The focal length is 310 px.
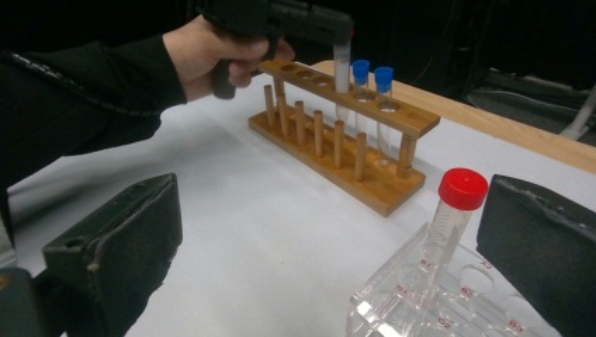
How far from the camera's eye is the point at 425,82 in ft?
5.053

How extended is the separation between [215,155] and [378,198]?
215 mm

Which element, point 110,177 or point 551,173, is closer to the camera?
point 551,173

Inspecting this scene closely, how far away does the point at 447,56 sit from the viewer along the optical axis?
4.819 ft

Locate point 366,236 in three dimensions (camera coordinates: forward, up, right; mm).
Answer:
(282, -63, 63)

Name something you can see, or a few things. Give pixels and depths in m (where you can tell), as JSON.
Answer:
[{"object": "clear plastic rack", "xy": [422, 298]}, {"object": "wooden rack", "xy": [338, 141], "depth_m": 0.313}]

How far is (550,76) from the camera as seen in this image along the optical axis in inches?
70.27

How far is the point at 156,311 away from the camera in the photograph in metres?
0.239

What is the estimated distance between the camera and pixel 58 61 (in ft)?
0.875

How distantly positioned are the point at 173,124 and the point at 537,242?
0.475 meters

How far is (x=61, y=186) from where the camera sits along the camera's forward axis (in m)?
0.366

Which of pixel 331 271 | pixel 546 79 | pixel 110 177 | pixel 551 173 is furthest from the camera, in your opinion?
pixel 546 79

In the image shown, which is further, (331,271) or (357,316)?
(331,271)

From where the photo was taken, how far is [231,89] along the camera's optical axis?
33.3cm

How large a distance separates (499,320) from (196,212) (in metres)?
0.268

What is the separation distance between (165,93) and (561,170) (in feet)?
1.425

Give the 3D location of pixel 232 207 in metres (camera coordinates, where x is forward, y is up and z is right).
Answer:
(0.322, -0.041, -0.068)

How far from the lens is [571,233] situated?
0.200 feet
